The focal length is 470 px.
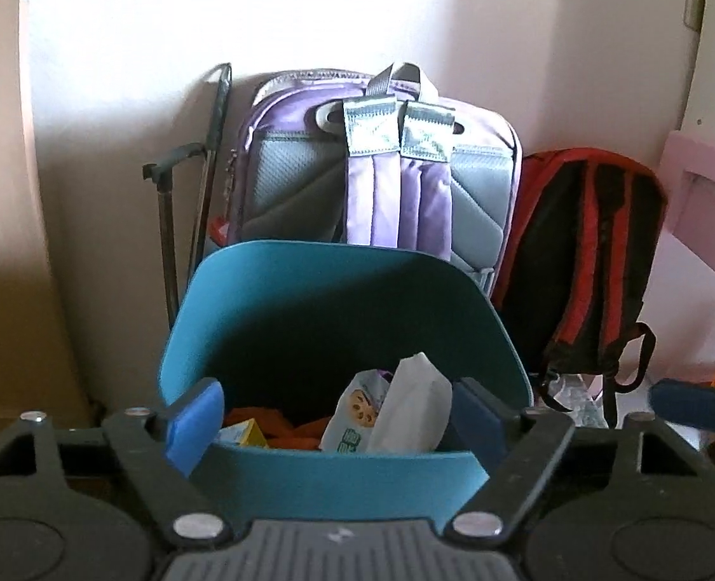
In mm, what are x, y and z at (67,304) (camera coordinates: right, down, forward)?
(-496, 29, 711)

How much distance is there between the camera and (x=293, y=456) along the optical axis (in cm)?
21.1

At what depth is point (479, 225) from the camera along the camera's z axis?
0.49 meters

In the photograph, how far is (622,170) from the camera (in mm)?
595

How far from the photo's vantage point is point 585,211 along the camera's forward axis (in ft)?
1.98

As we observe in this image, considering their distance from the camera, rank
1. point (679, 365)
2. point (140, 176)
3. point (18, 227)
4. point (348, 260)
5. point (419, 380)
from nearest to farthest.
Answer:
point (419, 380)
point (348, 260)
point (18, 227)
point (140, 176)
point (679, 365)

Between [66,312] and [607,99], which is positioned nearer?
[607,99]

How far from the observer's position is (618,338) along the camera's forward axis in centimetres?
66.2

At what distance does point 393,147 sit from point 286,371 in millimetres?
235

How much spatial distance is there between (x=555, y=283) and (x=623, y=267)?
118 millimetres

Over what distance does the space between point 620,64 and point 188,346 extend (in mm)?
675

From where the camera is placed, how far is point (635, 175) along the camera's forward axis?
598 mm

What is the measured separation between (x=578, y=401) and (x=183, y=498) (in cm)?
72.3

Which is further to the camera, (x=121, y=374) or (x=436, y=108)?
(x=121, y=374)

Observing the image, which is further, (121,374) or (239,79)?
(121,374)

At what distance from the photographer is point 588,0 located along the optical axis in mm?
519

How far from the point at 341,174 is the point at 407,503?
0.29m

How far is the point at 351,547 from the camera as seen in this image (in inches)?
2.24

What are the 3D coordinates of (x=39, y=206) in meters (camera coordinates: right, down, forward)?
(-0.433, -0.111, 0.537)

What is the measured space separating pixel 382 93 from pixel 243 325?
0.24 metres

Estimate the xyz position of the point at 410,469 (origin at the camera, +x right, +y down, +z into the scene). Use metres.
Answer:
(0.026, 0.088, 0.224)

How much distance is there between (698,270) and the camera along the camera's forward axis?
782mm

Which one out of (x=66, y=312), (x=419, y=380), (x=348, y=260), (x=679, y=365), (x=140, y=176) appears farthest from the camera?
(x=679, y=365)
